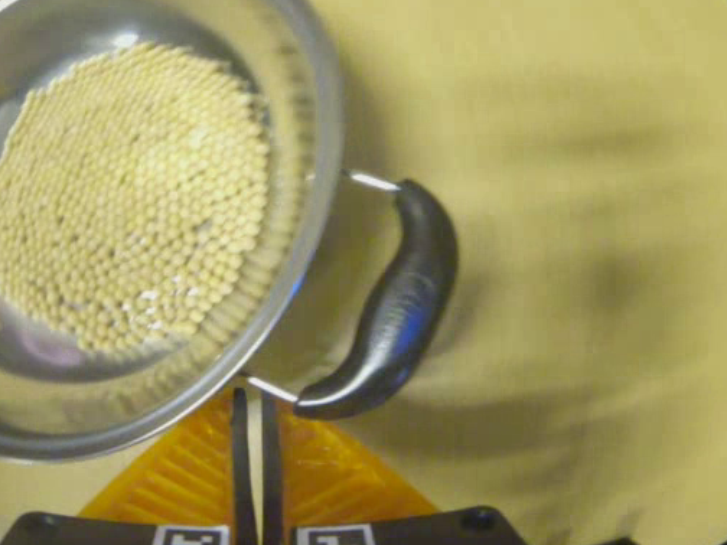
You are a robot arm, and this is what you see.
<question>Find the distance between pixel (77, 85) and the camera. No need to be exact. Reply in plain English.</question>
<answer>Looks like 21 centimeters.</answer>
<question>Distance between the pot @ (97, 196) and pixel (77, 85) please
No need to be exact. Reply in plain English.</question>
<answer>Approximately 9 centimeters.</answer>
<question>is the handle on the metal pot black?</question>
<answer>yes, the pot's handle is black.</answer>
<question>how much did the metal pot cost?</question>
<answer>i can't tell the pot's price from a photo.</answer>
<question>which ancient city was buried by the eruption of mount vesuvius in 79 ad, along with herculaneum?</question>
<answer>pompeii</answer>
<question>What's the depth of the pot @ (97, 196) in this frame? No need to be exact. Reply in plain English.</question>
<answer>Its depth is about 20 centimeters.</answer>
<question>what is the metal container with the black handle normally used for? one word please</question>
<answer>cooking</answer>
